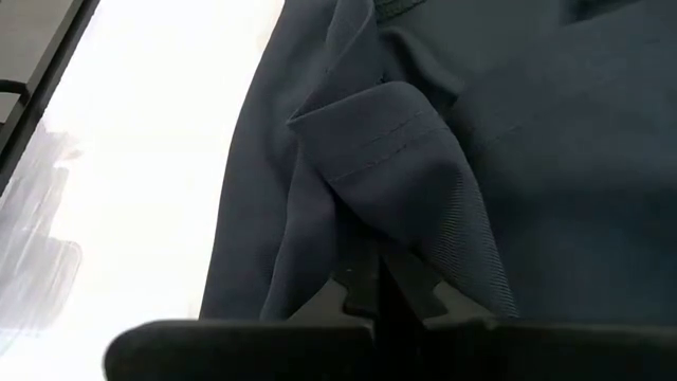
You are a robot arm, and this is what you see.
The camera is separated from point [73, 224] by 14.5 centimeters.
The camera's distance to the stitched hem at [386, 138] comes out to 10.3 centimeters.
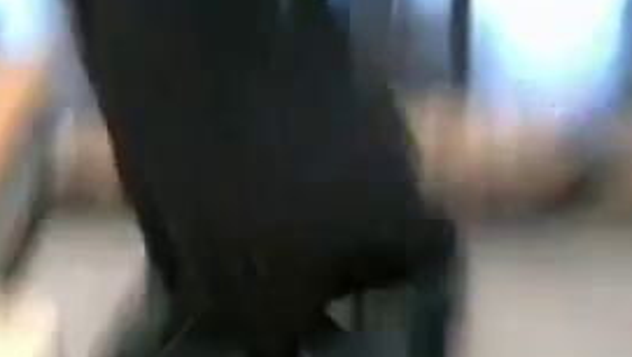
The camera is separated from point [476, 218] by 77.6 centimeters.
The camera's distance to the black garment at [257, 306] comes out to 9.9 centimeters.
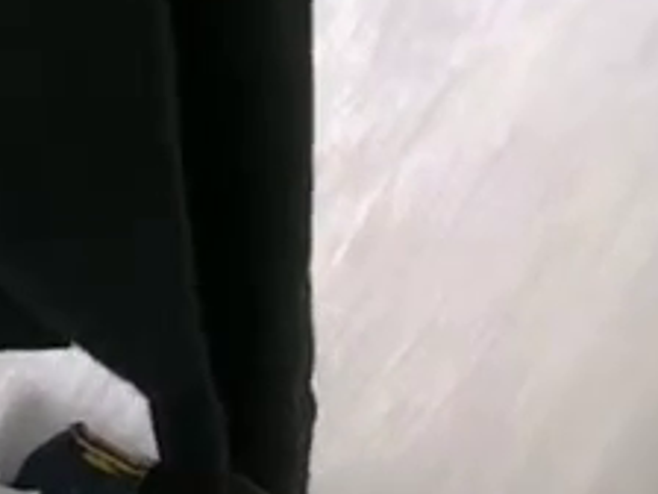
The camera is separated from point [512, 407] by 30.1 centimeters.
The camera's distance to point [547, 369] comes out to 30.7 centimeters.
